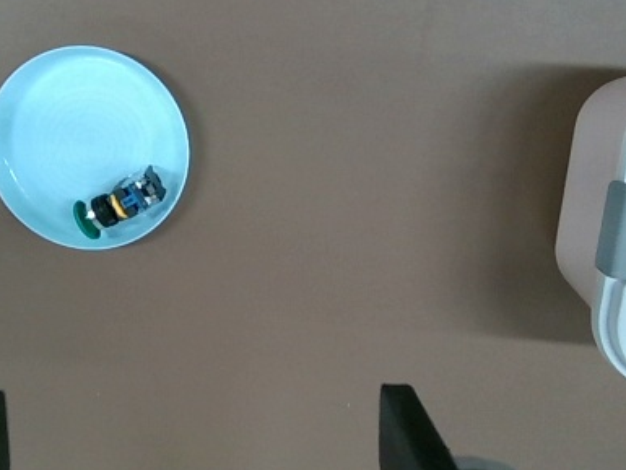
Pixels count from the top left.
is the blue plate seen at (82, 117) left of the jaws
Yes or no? Yes.
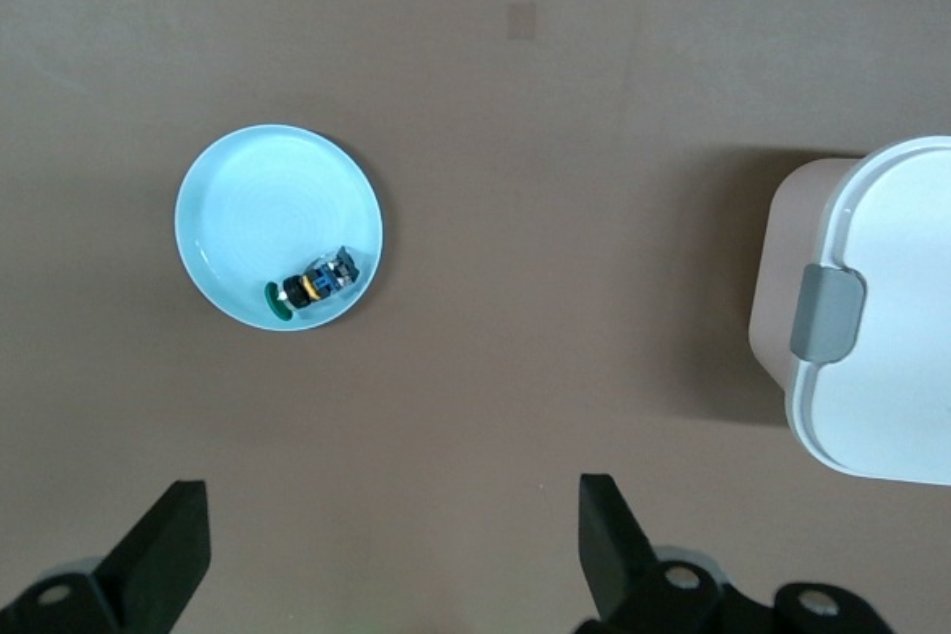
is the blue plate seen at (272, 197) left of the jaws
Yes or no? Yes.
